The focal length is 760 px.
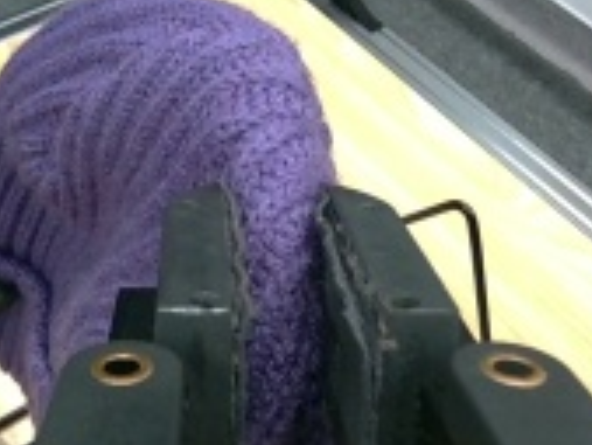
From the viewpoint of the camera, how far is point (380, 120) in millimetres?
513

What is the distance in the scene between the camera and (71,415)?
62 millimetres

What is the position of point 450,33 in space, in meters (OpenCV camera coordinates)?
(0.293, -0.367, 1.503)

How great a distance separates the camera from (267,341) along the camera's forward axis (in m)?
0.10

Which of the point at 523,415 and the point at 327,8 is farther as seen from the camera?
the point at 327,8

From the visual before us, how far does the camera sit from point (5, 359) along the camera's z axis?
0.731 ft

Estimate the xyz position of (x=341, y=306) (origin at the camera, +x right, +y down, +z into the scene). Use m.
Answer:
(0.005, 0.010, 0.090)

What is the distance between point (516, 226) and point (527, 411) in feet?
1.39

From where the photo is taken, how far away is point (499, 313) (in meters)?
0.44

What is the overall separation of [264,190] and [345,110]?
413mm

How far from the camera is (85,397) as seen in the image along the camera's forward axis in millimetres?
64

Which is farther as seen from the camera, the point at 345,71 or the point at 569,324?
the point at 345,71

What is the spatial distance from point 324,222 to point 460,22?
1505 mm

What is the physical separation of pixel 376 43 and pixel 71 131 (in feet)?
4.48

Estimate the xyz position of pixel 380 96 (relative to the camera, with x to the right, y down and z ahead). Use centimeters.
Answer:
(5.6, -8.6, 52.7)

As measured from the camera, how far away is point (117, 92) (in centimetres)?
14.5

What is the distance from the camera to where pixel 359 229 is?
9.5 cm

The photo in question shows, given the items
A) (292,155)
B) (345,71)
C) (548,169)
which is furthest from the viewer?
(548,169)

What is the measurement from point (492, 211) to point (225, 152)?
1.257 feet

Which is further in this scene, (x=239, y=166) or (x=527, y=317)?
(x=527, y=317)

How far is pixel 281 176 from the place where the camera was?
0.369 feet

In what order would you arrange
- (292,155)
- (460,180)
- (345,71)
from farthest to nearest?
1. (345,71)
2. (460,180)
3. (292,155)
